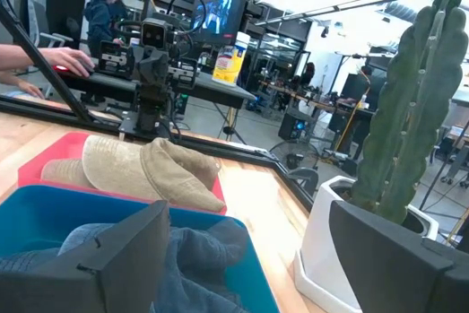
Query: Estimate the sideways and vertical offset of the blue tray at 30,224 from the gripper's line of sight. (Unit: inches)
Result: 9.0 left, then 4.8 down
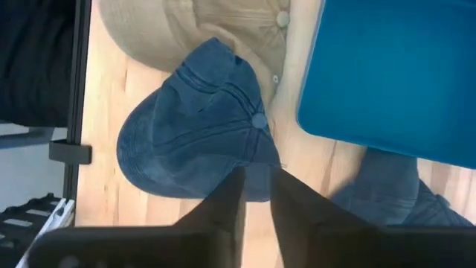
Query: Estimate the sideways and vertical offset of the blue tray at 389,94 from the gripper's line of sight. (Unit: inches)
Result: 5.8 right, then 0.3 up
